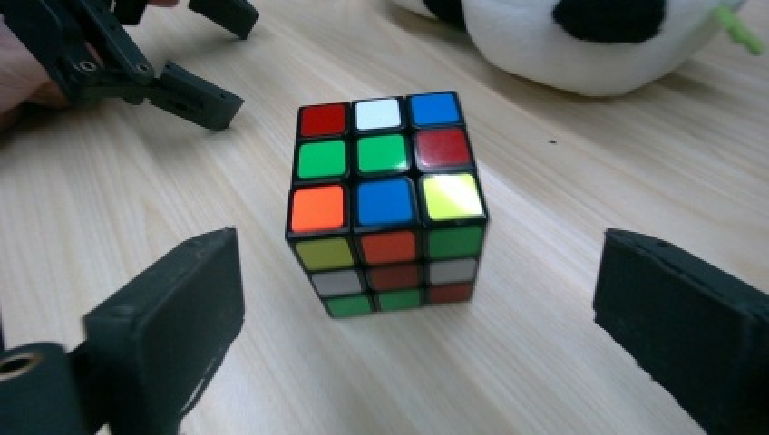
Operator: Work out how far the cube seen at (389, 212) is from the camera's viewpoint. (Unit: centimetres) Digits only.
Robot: 10.8
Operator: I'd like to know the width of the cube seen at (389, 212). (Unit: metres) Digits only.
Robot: 0.054
